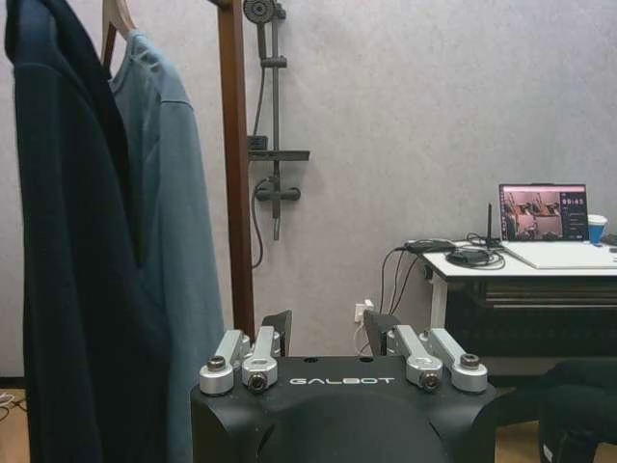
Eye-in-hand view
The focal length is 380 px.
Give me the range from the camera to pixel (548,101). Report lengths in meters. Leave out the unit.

1.573

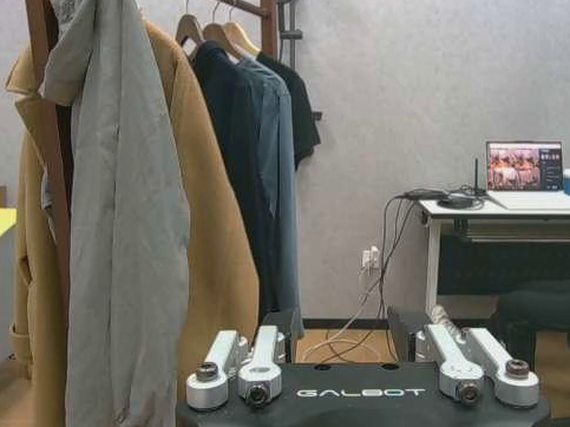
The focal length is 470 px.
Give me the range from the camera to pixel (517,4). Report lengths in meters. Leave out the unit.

2.049

